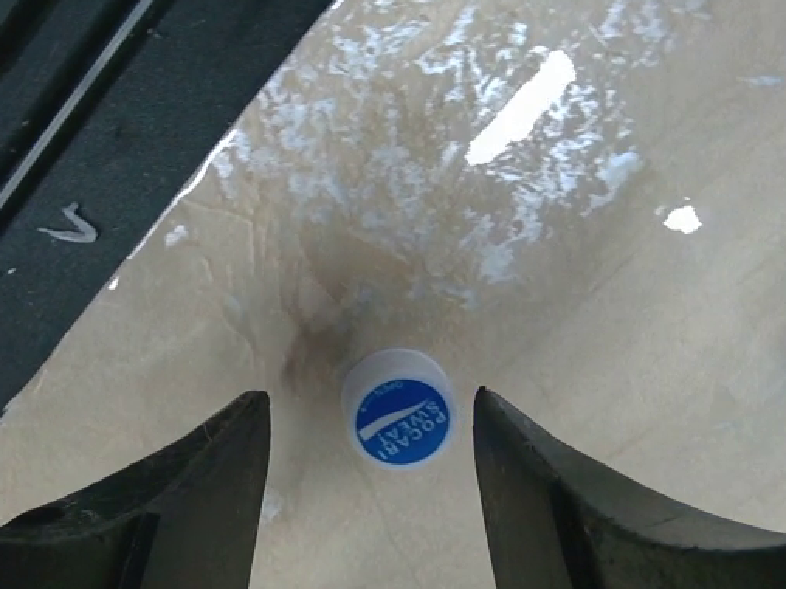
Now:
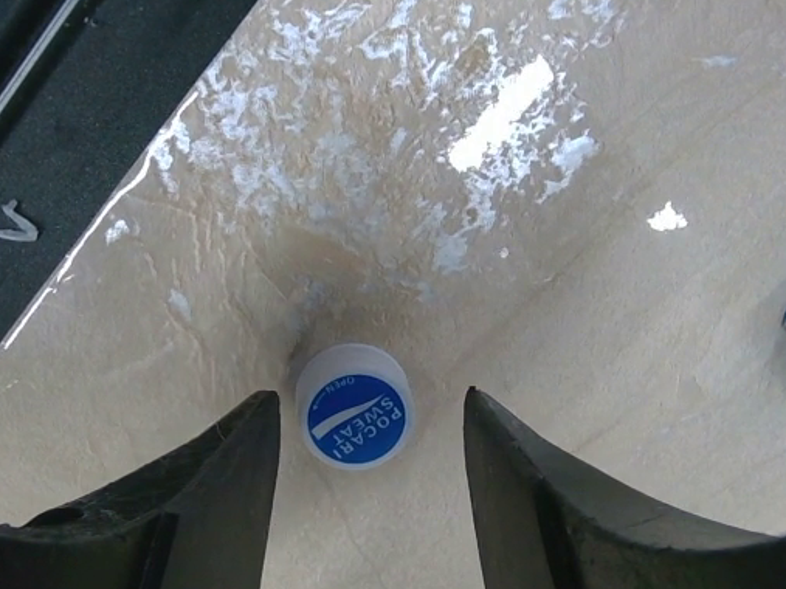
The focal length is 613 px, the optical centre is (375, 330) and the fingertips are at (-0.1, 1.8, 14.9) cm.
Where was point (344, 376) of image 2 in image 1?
[393, 380]
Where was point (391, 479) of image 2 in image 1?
[430, 480]
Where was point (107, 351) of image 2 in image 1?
[162, 351]
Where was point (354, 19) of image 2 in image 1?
[412, 36]
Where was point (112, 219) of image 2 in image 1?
[172, 224]
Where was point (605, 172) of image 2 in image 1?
[648, 187]
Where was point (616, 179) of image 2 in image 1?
[659, 194]
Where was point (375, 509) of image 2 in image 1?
[413, 508]
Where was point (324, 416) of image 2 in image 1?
[372, 418]
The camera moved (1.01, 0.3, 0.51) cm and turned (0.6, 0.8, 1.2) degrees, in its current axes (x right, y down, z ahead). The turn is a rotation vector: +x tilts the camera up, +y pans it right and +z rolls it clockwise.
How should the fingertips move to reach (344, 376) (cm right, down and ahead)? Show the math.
Match in image 1: (393, 380)
Lens distortion: small
With the camera's turn undone = (393, 380) rotated by (-0.6, -0.8, -1.2) degrees = (386, 386)
Disparity in x = 386 − 344 = 42 px
Pixels from centre = 386 − 375 = 11 px
Depth = (focal length × move right − pixels from centre × move ahead) ÷ disparity = (613 × 1.01 − 11 × 0.51) ÷ 42 = (619.13 − 5.61) ÷ 42 = 613.52 ÷ 42 = 14.6 cm
Right of the camera = (x − centre x) × depth ÷ focal length = (344 − 375) × 14.6 ÷ 613 = -0.7 cm
Down from the camera = (y − centre y) × depth ÷ focal length = (376 − 330) × 14.6 ÷ 613 = 1.1 cm
From the fingertips = (right, down, depth) − fingertips = (-0.7, 1.1, 14.6) − (-0.1, 1.8, 14.9) = (-0.6, -0.7, -0.3) cm
Between the fingers? yes
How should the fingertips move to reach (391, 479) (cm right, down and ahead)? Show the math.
Match in image 1: (430, 480)
Lens distortion: small
With the camera's turn undone = (430, 480) rotated by (-0.6, -0.8, -1.2) degrees = (425, 486)
Disparity in x = 425 − 391 = 34 px
Pixels from centre = 425 − 375 = 50 px
Depth = (focal length × move right − pixels from centre × move ahead) ÷ disparity = (613 × 1.01 − 50 × 0.51) ÷ 34 = (619.13 − 25.5) ÷ 34 = 593.63 ÷ 34 = 17.5 cm
Right of the camera = (x − centre x) × depth ÷ focal length = (391 − 375) × 17.5 ÷ 613 = 0.5 cm
Down from the camera = (y − centre y) × depth ÷ focal length = (479 − 330) × 17.5 ÷ 613 = 4.3 cm
From the fingertips = (right, down, depth) − fingertips = (0.5, 4.3, 17.5) − (-0.1, 1.8, 14.9) = (0.6, 2.5, 2.6) cm
Between the fingers? no
